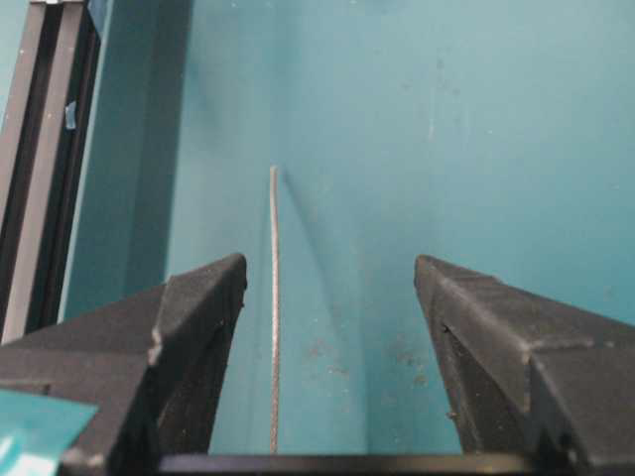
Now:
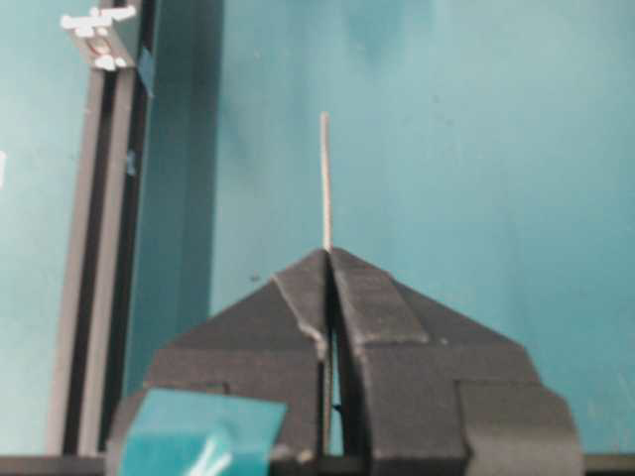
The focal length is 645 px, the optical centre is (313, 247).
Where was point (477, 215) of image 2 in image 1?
[483, 196]
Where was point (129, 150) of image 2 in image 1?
[70, 100]
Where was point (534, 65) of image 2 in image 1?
[553, 27]
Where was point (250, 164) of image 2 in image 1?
[219, 126]
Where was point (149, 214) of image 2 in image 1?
[96, 180]
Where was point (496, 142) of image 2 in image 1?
[507, 112]
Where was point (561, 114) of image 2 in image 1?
[583, 84]
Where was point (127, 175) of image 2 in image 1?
[65, 127]
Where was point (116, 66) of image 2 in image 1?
[61, 1]
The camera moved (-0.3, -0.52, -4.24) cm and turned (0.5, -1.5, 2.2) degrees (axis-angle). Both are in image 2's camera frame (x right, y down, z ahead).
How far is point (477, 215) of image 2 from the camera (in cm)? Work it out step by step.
Match in image 1: (483, 196)
Lens distortion: small
Corrected for the turn = (483, 196) rotated by (-0.5, 1.5, -2.2) degrees = (499, 194)
Disparity in x = 499 - 477 = 22 px
Pixels from centre = 499 - 313 = 186 px
Depth = (focal length * move right - pixels from centre * move ahead) / disparity = (645 * (-0.3) - 186 * (-4.24)) / 22 = (-193.5 - (-788.64)) / 22 = 595.14 / 22 = 27.1 cm
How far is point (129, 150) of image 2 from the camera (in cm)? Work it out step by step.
Match in image 1: (70, 100)
Lens distortion: small
Corrected for the turn = (70, 100) rotated by (-0.5, 1.5, -2.2) degrees = (84, 116)
Disparity in x = 84 - 129 = -45 px
Pixels from centre = 84 - 313 = -229 px
Depth = (focal length * move right - pixels from centre * move ahead) / disparity = (645 * (-0.3) - (-229) * (-4.24)) / (-45) = (-193.5 - 970.96) / (-45) = -1164.46 / (-45) = 25.9 cm
